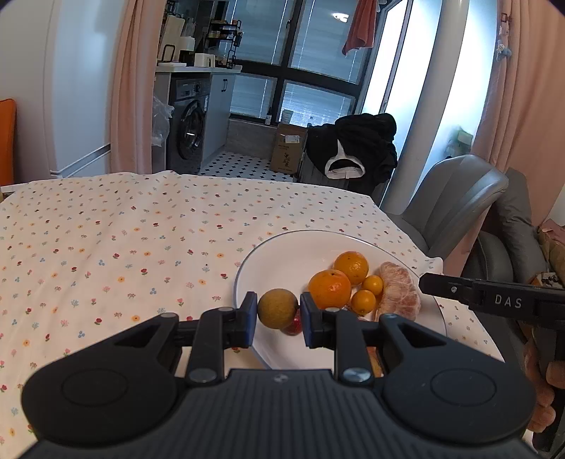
From the surface at 322,183 to the floral tablecloth at 106,247 it is 105 cm.
Seen from the camera, the floral tablecloth at 106,247 lies at a depth of 24 cm.
Measured from the camera, the surface at 306,59 is 216 cm away.
The distance from the camera to the surface at 69,335 is 16 cm.
In this image, the depth of the surface at 278,78 is roughly 229 cm.
Along the camera's viewing axis, the surface at 84,343 is 16 cm out.
Depth-wise, of the surface at 322,183 and the surface at 174,146, the nearer is the surface at 322,183.
Seen from the camera, the surface at 383,205 lies at a depth of 130 cm.
